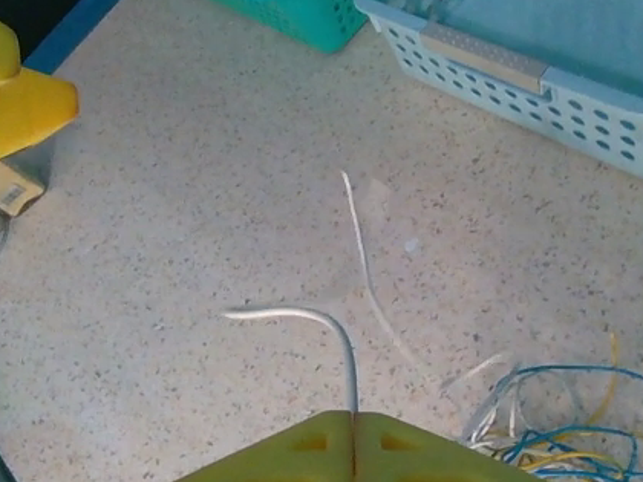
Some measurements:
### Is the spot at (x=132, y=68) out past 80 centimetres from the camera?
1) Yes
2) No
2) No

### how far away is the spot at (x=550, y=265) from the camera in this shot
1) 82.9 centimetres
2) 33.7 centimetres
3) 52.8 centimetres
2) 33.7 centimetres

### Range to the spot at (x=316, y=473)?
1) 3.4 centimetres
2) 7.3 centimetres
2) 7.3 centimetres

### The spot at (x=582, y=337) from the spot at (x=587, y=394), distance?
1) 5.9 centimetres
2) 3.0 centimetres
2) 3.0 centimetres

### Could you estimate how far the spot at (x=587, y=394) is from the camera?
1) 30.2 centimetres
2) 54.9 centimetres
1) 30.2 centimetres

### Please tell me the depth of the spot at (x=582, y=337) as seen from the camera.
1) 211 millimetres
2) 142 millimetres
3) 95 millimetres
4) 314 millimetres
4) 314 millimetres

